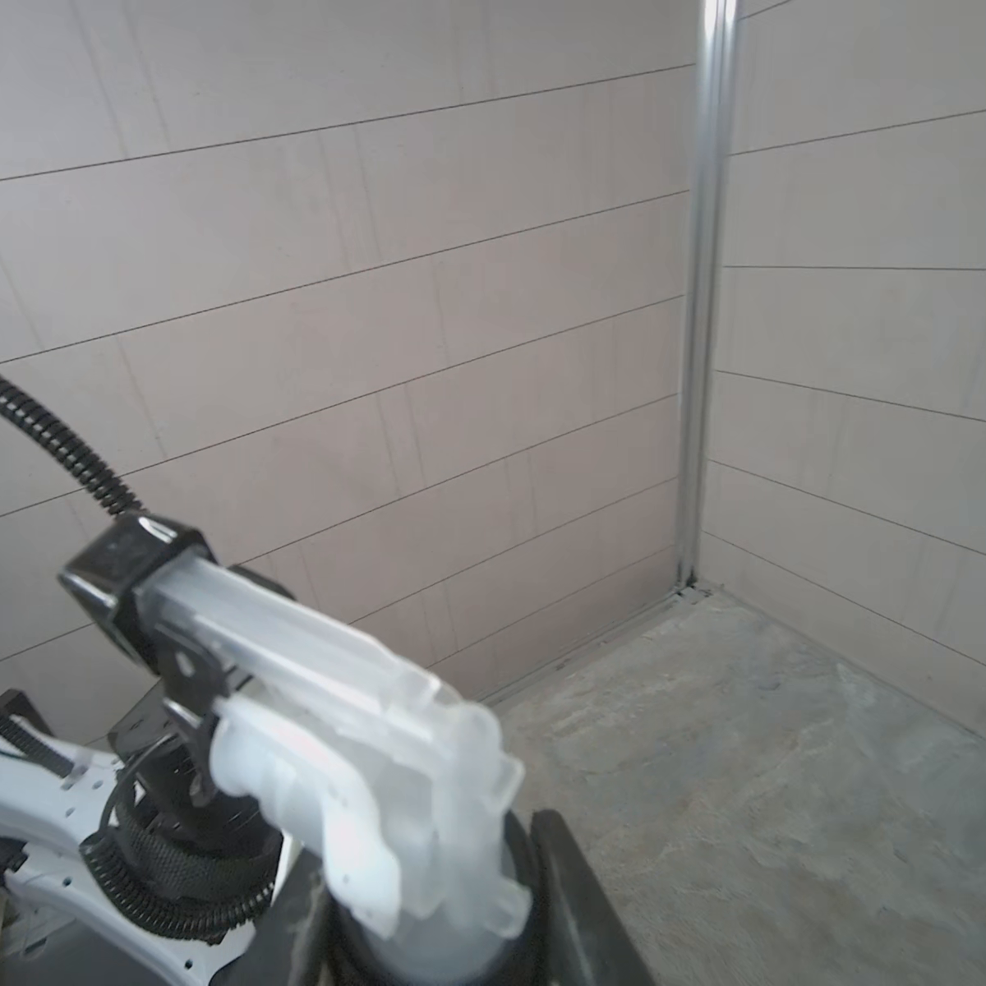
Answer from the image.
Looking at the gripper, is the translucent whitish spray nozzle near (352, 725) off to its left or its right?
left
